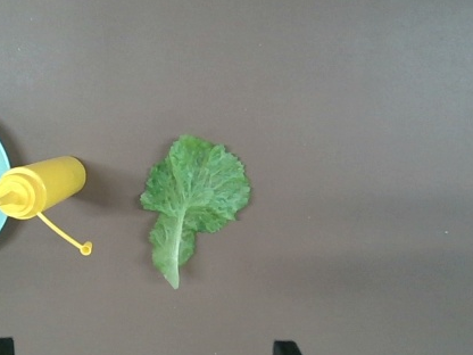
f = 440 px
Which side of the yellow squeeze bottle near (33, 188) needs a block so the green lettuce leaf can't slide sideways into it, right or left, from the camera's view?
Right.
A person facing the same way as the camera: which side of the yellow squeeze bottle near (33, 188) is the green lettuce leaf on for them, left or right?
Right.
